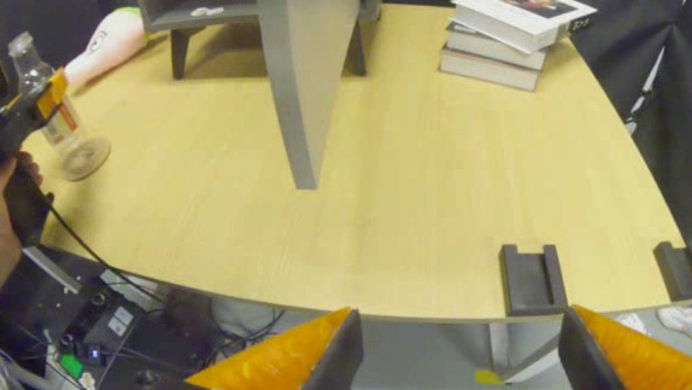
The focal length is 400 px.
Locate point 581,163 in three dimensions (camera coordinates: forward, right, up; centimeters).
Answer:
(40.9, 28.7, 4.2)

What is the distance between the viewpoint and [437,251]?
1.176 feet

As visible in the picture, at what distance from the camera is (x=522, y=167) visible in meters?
0.42

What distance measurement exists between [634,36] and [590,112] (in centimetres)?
57.9

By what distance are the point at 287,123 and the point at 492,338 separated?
92.3 centimetres

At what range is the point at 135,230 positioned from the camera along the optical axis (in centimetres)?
40.5

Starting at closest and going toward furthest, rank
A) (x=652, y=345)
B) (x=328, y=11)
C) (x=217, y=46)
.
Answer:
(x=652, y=345) < (x=328, y=11) < (x=217, y=46)

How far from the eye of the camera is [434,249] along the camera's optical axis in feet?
1.18

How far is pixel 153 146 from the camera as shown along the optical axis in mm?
490

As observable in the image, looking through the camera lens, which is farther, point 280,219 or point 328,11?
point 280,219

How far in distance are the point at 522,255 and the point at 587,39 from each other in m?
0.81

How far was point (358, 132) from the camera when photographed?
47.4 centimetres

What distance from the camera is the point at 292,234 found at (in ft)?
1.27

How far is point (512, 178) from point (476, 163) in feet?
0.15

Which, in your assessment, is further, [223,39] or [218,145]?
[223,39]

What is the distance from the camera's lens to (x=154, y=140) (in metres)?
0.50

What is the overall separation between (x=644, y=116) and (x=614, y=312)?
3.161 ft

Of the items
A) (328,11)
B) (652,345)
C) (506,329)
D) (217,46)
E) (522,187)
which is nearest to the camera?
(652,345)

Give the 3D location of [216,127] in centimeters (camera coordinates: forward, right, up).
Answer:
(50.1, -18.1, 9.8)

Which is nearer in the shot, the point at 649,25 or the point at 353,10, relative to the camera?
the point at 353,10

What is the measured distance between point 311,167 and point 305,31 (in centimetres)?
8.9

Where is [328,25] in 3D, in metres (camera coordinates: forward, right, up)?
(0.261, -0.020, 0.138)

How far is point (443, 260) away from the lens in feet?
1.15
